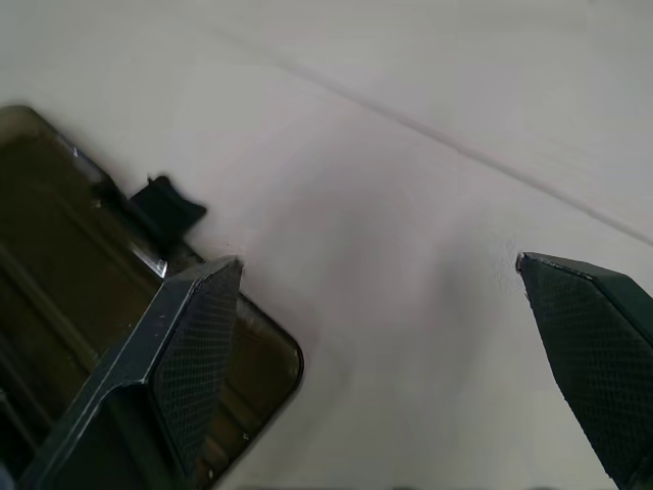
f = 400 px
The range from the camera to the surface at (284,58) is 25.1 cm.
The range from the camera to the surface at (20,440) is 14.9 cm.
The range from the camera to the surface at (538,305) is 9.4 cm.
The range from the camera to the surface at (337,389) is 14.2 cm.
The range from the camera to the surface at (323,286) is 16.7 cm.
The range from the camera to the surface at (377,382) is 14.2 cm.
